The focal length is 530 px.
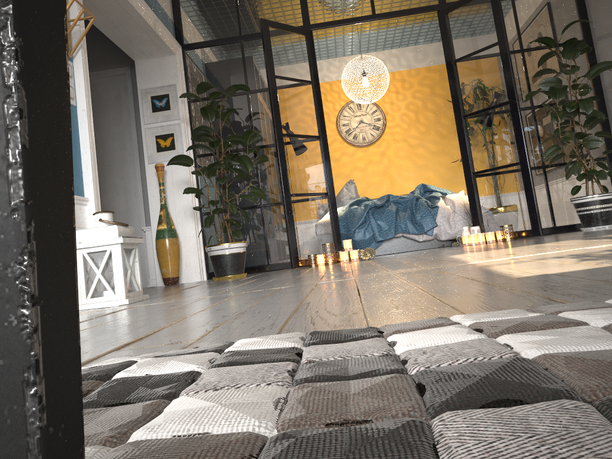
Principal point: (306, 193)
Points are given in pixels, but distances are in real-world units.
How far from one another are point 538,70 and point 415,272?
3.81m

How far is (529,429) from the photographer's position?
0.29 meters

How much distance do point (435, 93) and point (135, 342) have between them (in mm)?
7345

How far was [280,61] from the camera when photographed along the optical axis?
4947 mm

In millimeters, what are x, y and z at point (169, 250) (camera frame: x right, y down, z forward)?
(-1219, 507, 4721)

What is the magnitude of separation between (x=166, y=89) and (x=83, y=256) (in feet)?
9.58

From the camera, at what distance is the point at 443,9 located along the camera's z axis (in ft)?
17.0

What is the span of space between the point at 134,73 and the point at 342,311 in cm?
498

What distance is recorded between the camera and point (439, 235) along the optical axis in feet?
17.6

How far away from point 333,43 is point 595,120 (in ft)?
12.4

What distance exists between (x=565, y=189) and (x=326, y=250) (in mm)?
2323

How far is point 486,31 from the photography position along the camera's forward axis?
485 centimetres

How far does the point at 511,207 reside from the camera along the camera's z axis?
471 cm

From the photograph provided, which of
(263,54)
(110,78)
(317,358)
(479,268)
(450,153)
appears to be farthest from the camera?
(450,153)

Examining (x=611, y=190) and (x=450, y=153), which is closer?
(x=611, y=190)

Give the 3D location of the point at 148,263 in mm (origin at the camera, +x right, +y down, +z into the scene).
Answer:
(-1585, 710, 5322)

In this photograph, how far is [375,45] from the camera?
25.2 feet

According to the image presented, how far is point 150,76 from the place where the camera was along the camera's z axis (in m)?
5.22

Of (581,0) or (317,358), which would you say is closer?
(317,358)

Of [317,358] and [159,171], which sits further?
[159,171]

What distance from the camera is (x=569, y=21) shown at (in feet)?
16.8

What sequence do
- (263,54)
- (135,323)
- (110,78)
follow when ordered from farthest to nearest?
(110,78)
(263,54)
(135,323)

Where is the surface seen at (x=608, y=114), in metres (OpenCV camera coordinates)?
(2.85, -0.74, 4.98)
